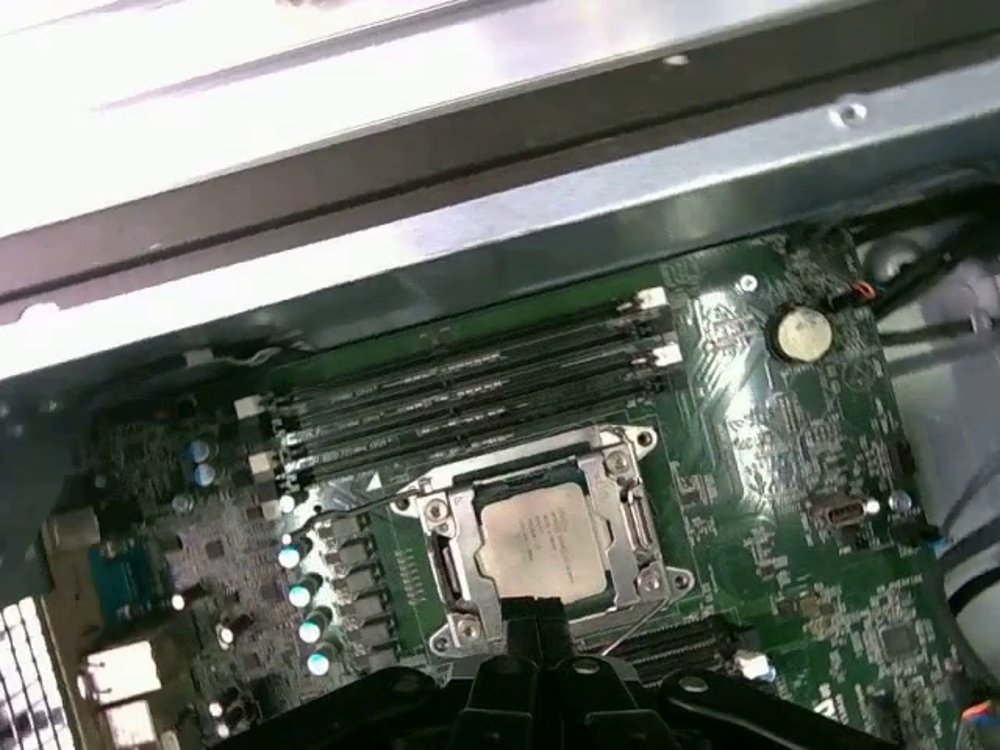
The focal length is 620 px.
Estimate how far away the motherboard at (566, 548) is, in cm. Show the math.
Real size ≈ 30.1 cm
Edge pixels: (107, 640), (915, 479)
Apparent size = √((915 − 107)² + (640 − 479)²) = 824 px
Depth = focal length × real size ÷ apparent size = 620 × 30.1 ÷ 824 = 22.6 cm
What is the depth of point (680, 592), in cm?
23.2
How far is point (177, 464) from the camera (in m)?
0.235
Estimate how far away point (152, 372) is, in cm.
18.3
